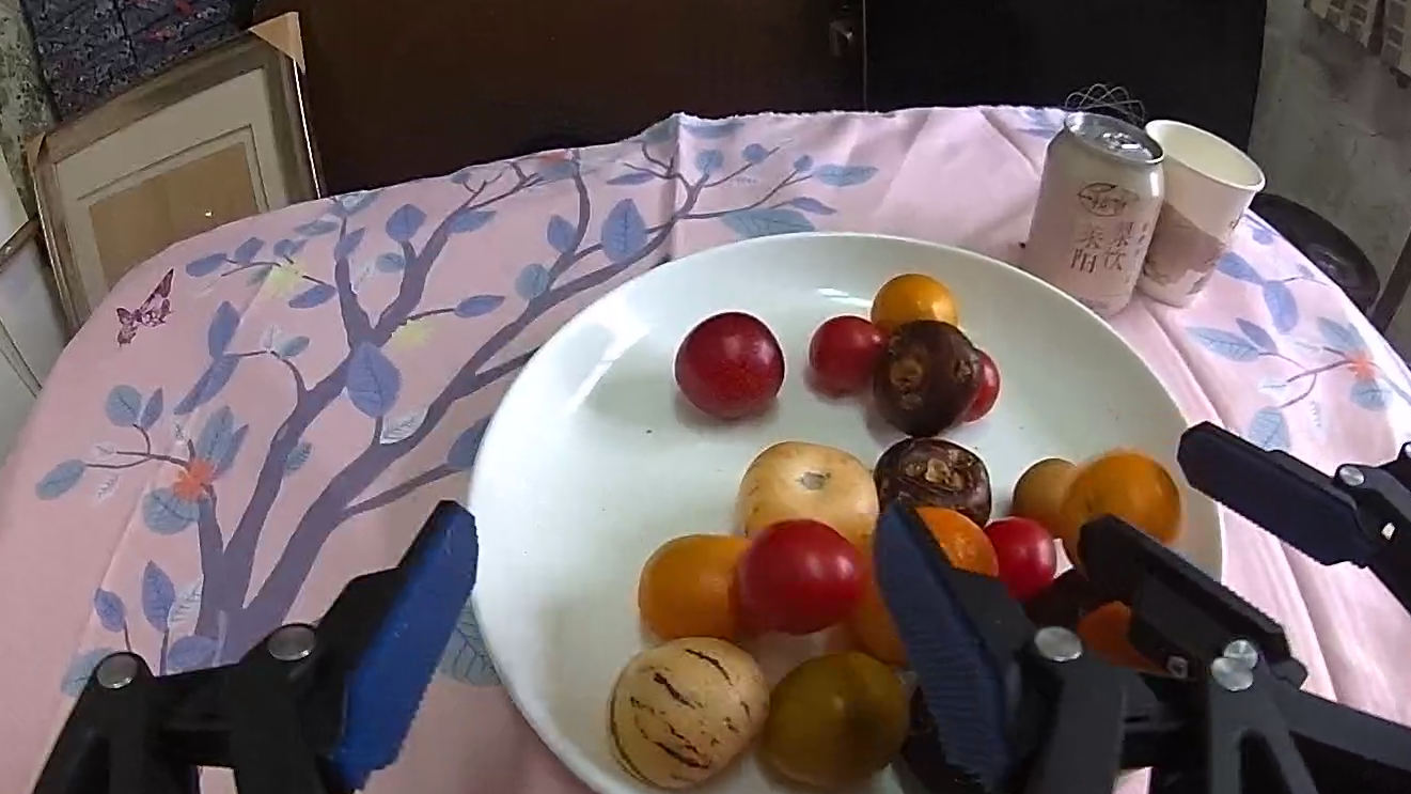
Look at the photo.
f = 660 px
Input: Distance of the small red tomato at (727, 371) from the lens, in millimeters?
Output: around 232 millimeters
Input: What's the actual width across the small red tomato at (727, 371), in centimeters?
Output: around 3.9 centimeters
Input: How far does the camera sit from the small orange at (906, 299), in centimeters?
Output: around 24.4 centimeters
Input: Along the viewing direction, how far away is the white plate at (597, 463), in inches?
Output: around 9.3 inches
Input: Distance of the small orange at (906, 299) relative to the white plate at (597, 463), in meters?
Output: around 0.133 meters
